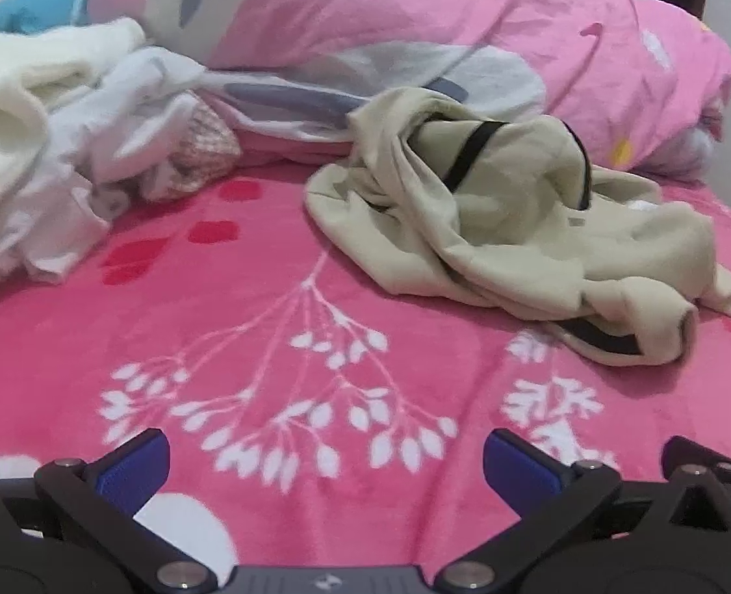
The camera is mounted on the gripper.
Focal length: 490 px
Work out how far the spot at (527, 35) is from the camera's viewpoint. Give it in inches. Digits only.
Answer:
19.2
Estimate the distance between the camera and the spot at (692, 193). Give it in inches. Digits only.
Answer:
29.1
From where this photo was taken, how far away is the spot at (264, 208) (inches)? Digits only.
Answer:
18.3
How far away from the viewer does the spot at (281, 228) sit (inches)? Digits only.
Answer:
17.2
